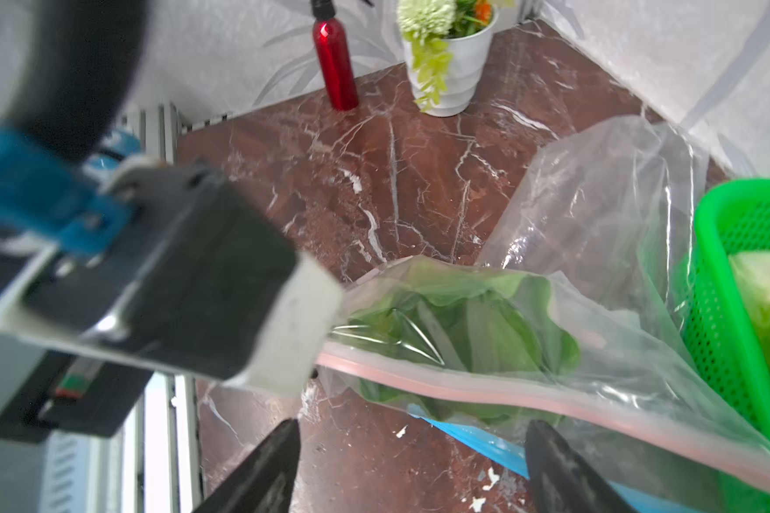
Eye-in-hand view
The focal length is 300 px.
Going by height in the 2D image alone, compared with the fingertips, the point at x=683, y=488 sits lower.
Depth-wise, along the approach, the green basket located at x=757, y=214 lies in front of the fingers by 21 cm.
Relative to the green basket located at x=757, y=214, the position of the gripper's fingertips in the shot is lower.
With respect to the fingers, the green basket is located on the right.
